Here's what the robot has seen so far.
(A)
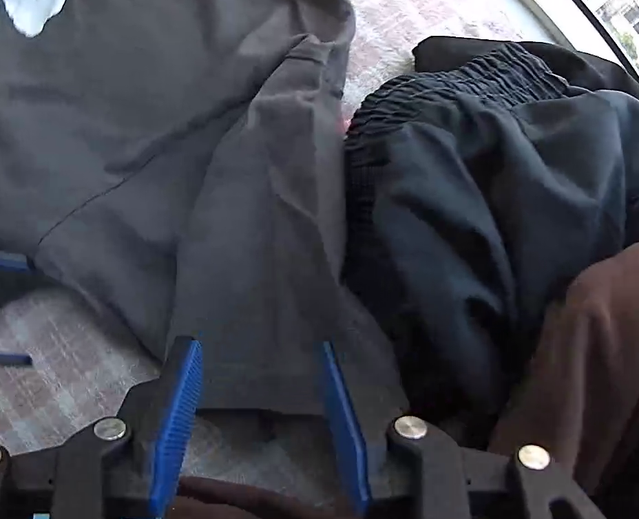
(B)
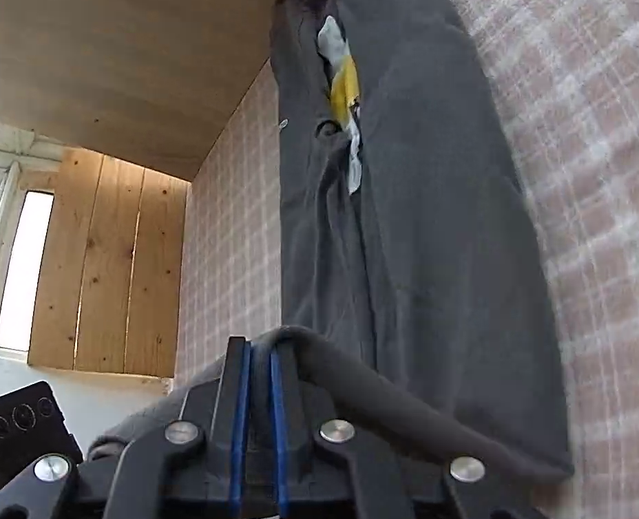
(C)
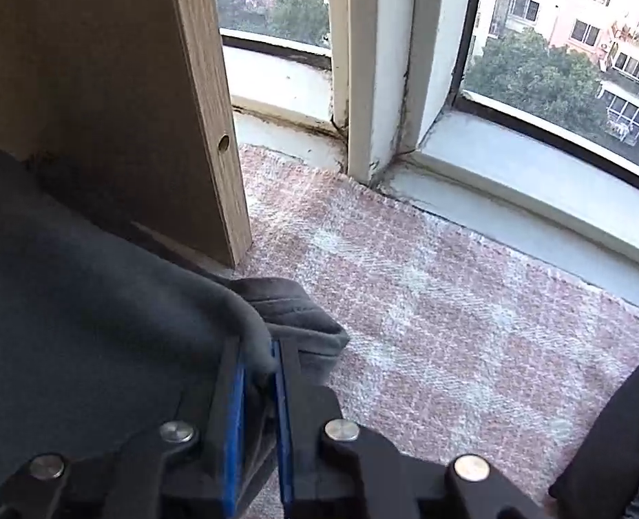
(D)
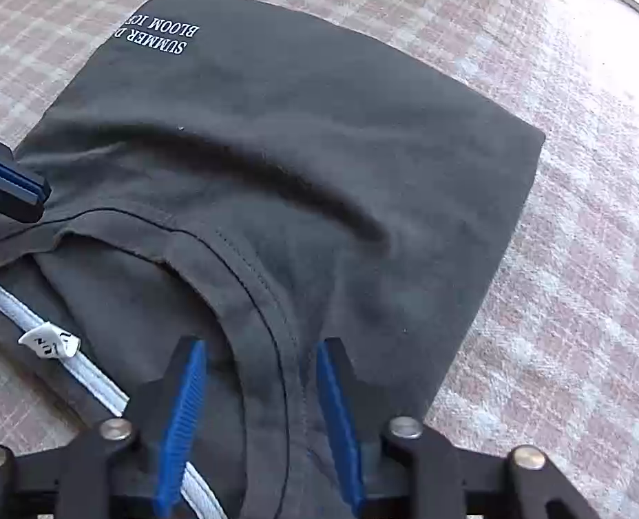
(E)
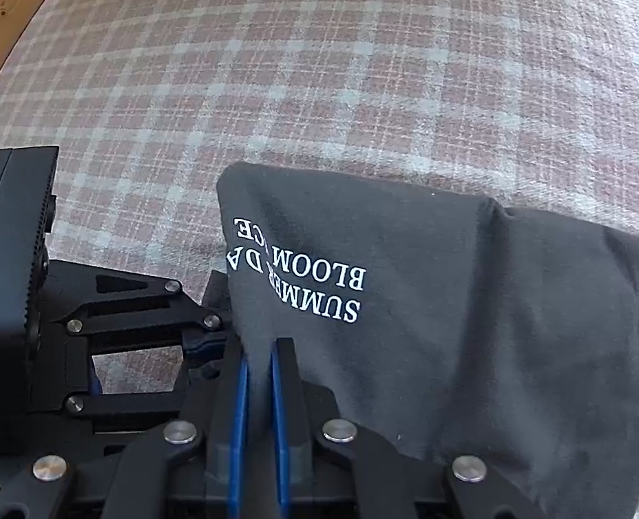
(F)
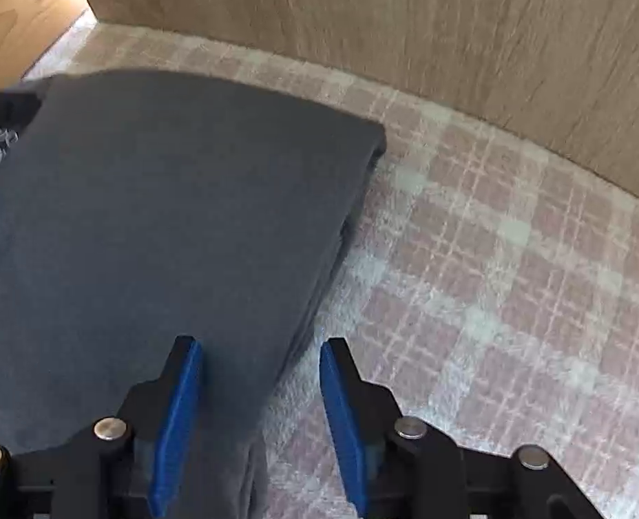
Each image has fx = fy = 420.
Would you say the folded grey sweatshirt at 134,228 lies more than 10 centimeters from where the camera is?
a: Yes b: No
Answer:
a
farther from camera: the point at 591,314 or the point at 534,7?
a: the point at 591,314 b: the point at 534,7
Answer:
a
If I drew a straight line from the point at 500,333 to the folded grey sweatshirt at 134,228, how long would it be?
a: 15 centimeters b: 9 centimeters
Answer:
a
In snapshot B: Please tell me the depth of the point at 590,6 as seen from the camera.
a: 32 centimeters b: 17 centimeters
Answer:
b
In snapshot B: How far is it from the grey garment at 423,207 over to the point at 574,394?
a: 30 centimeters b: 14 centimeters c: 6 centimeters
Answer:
b
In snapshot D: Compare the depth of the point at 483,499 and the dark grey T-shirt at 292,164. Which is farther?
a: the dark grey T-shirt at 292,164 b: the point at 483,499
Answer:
a
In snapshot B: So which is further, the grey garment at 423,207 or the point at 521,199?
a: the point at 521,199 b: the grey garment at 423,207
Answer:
b
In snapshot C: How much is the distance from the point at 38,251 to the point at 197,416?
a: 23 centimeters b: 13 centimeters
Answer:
b
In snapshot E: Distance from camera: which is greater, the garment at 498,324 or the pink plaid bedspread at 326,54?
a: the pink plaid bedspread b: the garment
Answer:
a
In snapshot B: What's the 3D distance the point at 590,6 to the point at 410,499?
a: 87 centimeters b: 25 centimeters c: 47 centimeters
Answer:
b
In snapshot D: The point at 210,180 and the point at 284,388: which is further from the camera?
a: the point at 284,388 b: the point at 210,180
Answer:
b
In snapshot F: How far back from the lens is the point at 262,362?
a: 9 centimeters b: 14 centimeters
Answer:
b
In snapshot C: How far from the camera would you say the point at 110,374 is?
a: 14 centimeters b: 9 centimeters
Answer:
a
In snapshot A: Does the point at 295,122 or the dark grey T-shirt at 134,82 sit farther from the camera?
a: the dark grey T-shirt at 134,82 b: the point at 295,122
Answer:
a
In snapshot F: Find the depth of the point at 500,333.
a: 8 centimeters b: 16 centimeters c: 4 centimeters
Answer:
b
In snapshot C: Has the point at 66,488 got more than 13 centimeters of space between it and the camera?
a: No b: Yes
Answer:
a
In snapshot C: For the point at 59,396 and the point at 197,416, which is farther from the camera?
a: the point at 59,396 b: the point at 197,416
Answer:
a
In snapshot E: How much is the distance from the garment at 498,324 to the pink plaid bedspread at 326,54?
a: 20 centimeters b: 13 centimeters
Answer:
a
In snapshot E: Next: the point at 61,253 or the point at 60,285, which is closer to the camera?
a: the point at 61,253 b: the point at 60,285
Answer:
b
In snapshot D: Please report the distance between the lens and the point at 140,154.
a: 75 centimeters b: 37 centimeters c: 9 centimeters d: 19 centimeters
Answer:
d
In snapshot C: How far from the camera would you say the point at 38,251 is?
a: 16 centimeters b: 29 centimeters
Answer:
a
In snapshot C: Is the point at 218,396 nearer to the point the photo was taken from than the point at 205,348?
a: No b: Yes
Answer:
b
